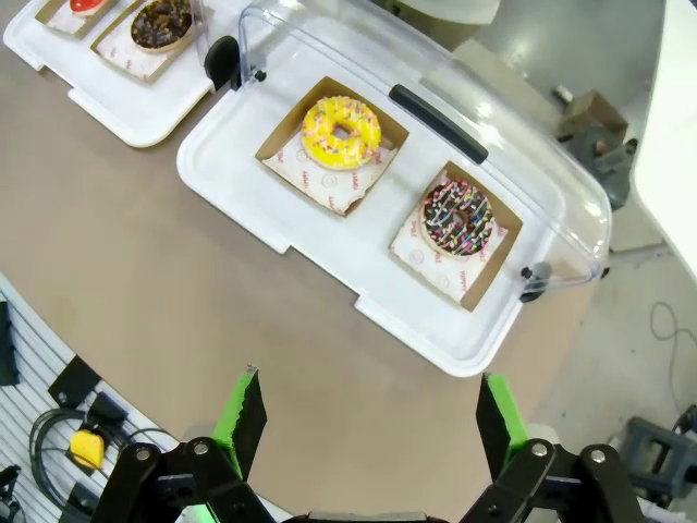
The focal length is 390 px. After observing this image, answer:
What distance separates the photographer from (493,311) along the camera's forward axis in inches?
19.09

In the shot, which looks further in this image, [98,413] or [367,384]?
[98,413]

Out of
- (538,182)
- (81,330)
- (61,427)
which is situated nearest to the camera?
(538,182)

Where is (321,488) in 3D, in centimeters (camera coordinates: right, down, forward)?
(-3.4, 27.5, 45.0)

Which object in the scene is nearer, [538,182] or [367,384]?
[538,182]

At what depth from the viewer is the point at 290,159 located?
469mm

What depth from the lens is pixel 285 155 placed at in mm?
469

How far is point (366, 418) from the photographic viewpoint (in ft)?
1.530

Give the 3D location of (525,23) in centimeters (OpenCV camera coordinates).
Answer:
(88.0, -123.2, 158.4)

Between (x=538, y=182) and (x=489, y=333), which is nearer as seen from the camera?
(x=538, y=182)

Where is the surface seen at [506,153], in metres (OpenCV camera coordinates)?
(0.138, -0.102, 0.320)

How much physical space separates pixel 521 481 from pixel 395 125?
0.454 meters

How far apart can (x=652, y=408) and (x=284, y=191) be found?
6.296 feet

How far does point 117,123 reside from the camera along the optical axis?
42.3 centimetres

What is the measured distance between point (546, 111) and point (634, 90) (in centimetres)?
79.7

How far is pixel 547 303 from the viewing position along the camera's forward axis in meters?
0.521

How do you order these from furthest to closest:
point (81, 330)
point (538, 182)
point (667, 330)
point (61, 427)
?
point (667, 330), point (61, 427), point (81, 330), point (538, 182)

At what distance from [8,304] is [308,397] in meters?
0.571

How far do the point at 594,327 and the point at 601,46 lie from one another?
159.4 centimetres

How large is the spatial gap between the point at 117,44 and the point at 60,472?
2.316 ft

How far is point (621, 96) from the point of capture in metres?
1.660

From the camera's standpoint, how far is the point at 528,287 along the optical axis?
46.8 cm

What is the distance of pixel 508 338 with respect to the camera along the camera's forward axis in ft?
1.650
